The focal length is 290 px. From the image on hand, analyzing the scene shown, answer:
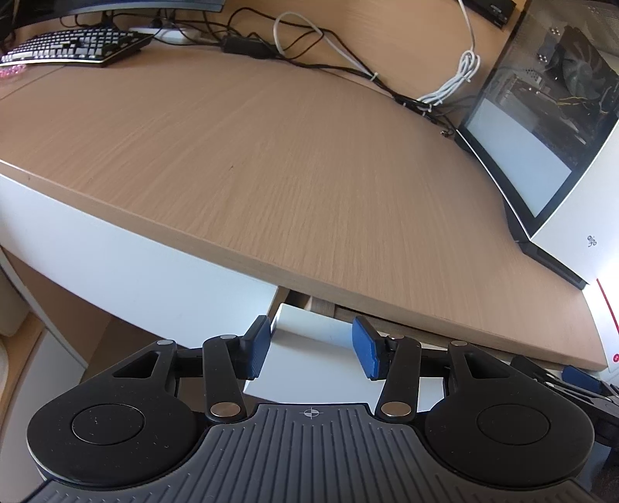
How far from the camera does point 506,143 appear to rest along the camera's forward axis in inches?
14.47

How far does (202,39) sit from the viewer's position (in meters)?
0.480

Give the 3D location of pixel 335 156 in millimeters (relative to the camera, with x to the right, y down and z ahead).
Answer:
(24, -101, 280)

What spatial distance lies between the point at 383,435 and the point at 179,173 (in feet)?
0.673

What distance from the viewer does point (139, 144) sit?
0.198 m

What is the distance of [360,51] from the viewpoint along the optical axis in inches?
20.41

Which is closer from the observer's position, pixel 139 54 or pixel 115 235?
pixel 115 235

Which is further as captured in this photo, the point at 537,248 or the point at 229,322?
the point at 537,248

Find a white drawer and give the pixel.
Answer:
(313, 329)

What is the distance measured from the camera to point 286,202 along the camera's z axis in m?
0.208

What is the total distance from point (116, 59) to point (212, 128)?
29.1cm

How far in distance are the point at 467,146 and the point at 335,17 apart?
1.310ft

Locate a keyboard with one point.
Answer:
(77, 47)

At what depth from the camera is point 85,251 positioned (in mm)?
186

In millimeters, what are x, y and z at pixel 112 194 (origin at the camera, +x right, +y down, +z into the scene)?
(-132, -41, 157)

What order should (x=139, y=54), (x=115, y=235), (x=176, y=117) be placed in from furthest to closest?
(x=139, y=54), (x=176, y=117), (x=115, y=235)

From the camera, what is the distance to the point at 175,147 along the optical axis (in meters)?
0.210

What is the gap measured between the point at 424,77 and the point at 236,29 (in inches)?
17.62

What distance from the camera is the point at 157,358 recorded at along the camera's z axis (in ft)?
0.267
